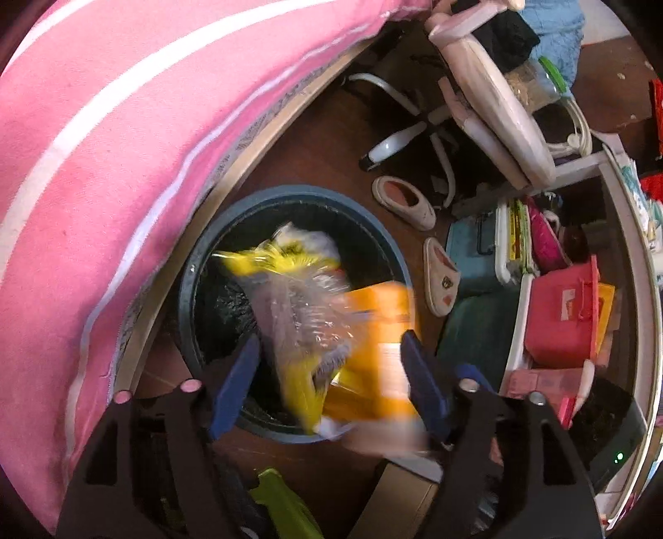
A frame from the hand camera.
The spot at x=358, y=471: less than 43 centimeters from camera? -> no
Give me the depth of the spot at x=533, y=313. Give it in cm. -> About 49.4 centimeters from the camera.
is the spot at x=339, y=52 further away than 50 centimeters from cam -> no
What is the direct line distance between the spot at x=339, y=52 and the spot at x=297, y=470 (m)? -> That's roughly 0.860 meters.
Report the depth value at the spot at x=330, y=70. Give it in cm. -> Depth: 38.0 centimeters.
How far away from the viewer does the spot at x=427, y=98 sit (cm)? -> It's roughly 76.0 centimeters from the lens.
